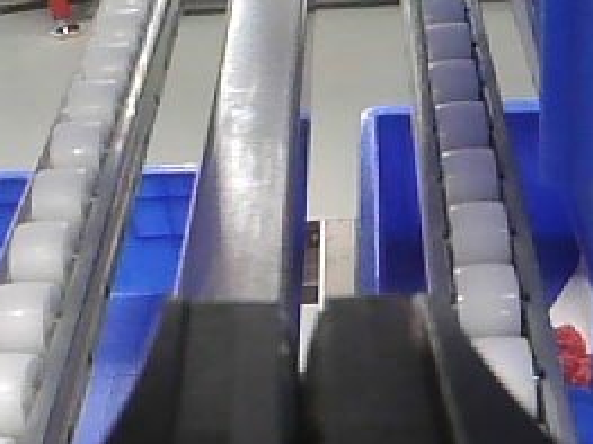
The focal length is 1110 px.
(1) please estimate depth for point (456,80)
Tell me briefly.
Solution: Point (456,80) appears at a camera distance of 50.2 centimetres.
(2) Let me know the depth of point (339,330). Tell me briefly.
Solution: From the lens, point (339,330) is about 10.9 centimetres away.
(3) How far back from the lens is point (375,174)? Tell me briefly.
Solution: Relative to the camera, point (375,174) sits at a depth of 118.9 centimetres.
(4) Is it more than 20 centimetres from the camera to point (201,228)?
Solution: Yes.
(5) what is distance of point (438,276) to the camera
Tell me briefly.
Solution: In this image, the depth of point (438,276) is roughly 46.1 centimetres.
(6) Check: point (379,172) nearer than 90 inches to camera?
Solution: Yes.
